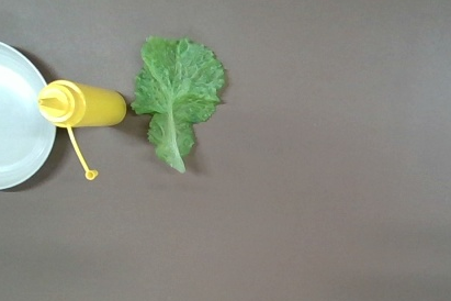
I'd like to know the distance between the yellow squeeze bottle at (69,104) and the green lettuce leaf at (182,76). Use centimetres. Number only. 16.5
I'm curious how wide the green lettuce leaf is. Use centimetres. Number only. 10.4
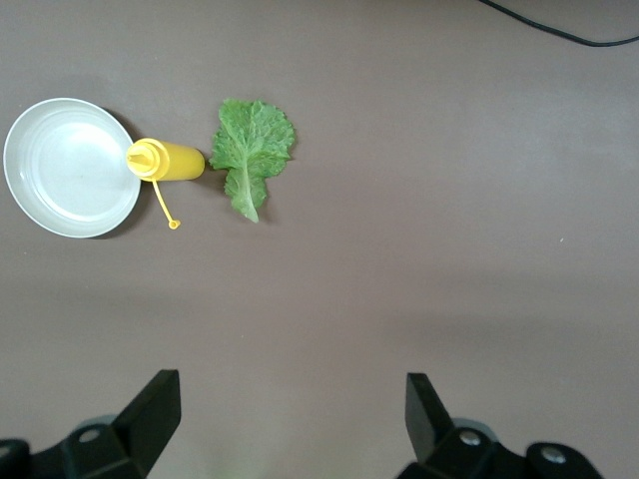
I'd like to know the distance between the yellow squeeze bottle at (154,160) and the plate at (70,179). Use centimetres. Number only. 24.4
